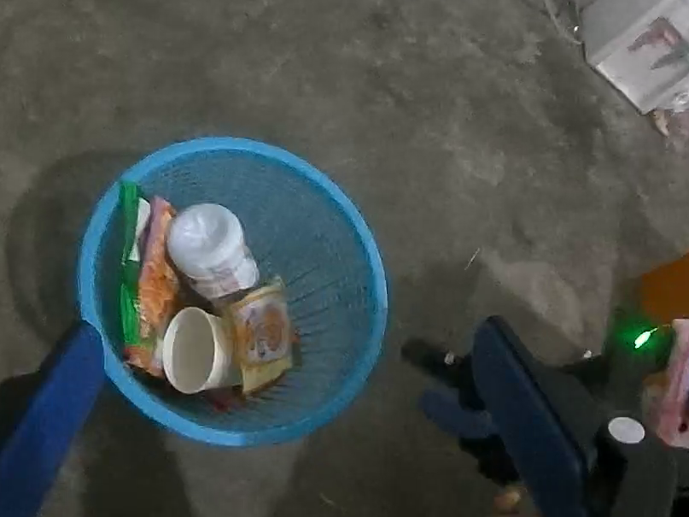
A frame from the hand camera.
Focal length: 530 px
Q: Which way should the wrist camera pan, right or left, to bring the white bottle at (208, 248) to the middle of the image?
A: left
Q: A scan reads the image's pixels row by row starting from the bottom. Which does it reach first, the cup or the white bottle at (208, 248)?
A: the cup
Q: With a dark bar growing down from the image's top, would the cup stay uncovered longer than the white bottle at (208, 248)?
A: yes
